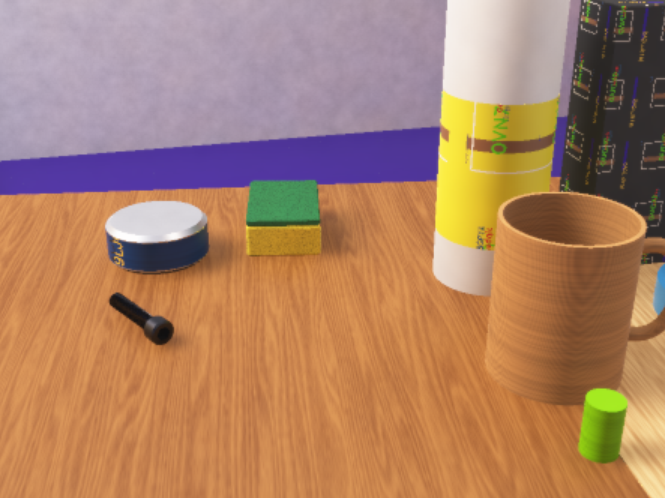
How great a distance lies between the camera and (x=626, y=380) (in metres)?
0.583

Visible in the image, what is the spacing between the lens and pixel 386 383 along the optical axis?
22.92 inches

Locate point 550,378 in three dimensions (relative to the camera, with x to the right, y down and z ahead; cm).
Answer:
(13.7, 8.2, 55.1)

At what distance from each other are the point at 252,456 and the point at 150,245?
0.256m

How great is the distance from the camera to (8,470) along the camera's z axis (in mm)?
503

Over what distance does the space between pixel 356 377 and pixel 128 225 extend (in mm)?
257

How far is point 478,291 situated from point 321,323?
13.0cm

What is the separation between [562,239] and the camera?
0.604 meters

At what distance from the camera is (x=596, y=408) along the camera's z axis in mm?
493

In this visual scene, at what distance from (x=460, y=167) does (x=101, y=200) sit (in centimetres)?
39.3

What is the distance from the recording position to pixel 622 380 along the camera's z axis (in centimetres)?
58.3

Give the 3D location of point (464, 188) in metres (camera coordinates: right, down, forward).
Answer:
(0.100, -0.046, 0.664)

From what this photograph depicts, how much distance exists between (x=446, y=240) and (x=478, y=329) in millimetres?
83

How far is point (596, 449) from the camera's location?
1.648ft

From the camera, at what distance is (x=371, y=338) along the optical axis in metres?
0.635

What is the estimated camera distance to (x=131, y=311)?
64.5 centimetres

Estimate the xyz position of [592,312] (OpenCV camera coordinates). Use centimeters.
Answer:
(15.7, 3.9, 52.9)

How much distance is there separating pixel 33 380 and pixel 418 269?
1.041 feet
